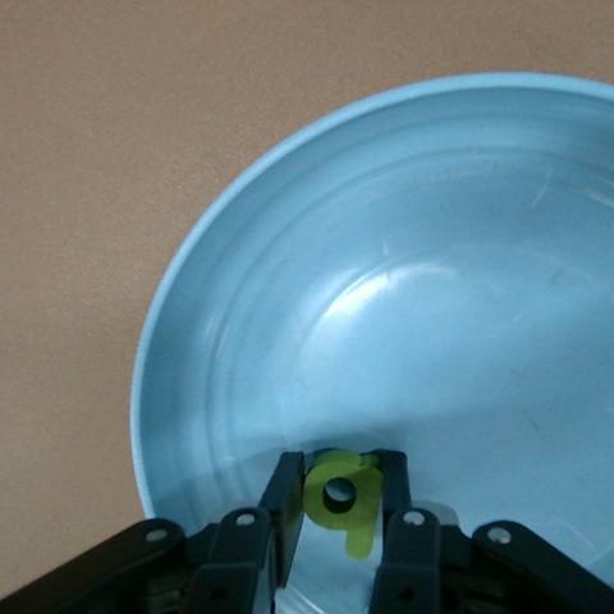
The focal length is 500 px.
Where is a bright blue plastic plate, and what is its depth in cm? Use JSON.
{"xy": [500, 278], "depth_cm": 14.4}
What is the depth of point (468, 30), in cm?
13.7
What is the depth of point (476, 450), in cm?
15.4
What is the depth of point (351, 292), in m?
0.15
